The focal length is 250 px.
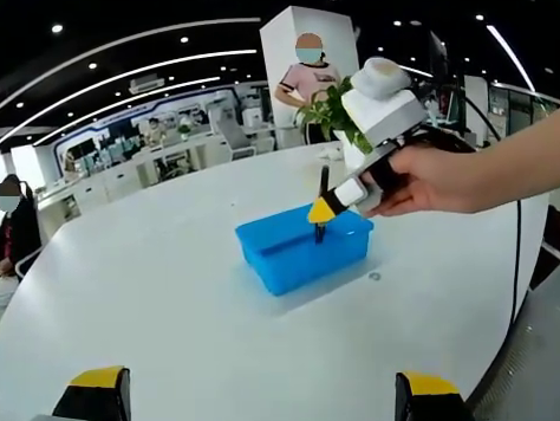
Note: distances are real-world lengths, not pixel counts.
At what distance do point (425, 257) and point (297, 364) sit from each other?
257mm

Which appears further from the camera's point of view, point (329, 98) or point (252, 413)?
point (329, 98)

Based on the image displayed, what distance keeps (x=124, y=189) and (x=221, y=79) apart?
3.641 m

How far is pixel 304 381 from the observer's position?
0.186m

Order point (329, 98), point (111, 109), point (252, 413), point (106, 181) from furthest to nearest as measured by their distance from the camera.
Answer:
point (111, 109)
point (106, 181)
point (329, 98)
point (252, 413)

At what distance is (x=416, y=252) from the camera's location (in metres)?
0.345

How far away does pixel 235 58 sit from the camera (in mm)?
4573

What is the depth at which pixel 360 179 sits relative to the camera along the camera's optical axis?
234mm

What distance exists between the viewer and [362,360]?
199 mm

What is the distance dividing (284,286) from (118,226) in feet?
1.884

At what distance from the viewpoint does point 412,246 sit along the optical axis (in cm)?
36.0

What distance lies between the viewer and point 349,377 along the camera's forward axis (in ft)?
0.600

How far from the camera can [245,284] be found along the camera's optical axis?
1.075 ft

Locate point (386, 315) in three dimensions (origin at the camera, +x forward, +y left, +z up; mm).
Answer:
(246, -123, -113)

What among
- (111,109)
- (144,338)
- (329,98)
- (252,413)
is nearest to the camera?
(252,413)

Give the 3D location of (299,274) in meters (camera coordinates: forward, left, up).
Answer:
(0.297, -0.024, -0.078)

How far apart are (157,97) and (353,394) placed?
555.7cm

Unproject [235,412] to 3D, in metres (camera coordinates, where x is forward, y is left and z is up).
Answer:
(0.161, 0.037, -0.172)

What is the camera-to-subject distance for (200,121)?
488.1cm

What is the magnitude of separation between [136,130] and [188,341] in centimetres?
536.4

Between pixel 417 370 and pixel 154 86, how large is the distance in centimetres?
556.5

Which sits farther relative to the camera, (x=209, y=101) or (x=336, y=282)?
(x=209, y=101)
